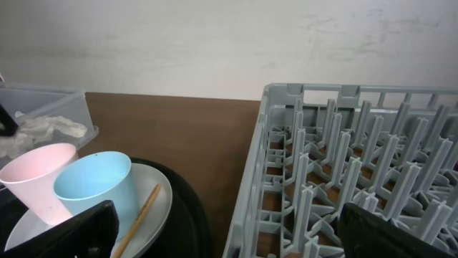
**Question:** which way from the light-blue cup near (94,181) is the gripper in the image, left or right?
**Answer:** Right.

**Question:** Holding the small pink cup near (27,168) in place, does the gripper have to shift left to align with it horizontally? Reply YES or NO.
**Answer:** YES.

**Question:** Right or left — which way should the gripper go to back away from the plate near (31,226)?
**Answer:** Right.

**Question:** Quick check: if the gripper pushes 30 centimetres straight ahead, do the fingertips stop short of the light-blue cup near (94,181)? Reply YES or NO.
**Answer:** NO.

